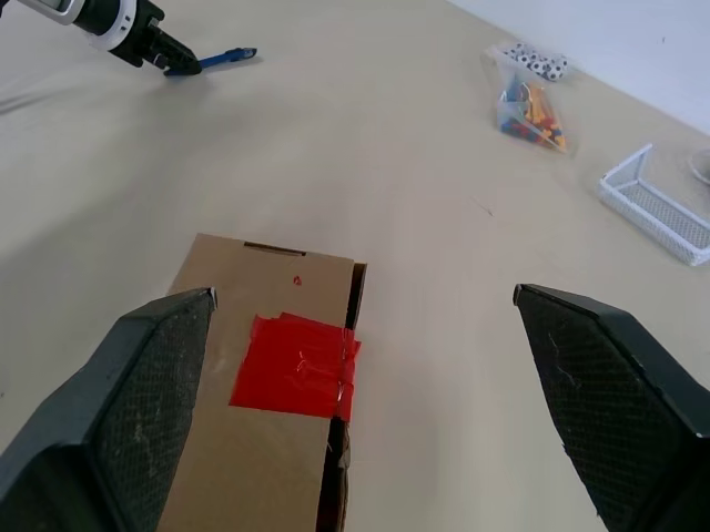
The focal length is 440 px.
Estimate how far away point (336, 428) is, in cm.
17.8
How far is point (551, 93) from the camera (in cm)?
56.0
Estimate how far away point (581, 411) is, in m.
0.076
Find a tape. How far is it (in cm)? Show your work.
Location: (293, 365)
Edge pixels: (245, 357), (352, 372)
Apparent span = √((352 - 245)² + (372 - 357)²) = 108 px
Physical span ≈ 4.8 cm
Distance from the camera = focal length · physical span / apparent span = 440 · 4.8 / 108 = 19.6 cm
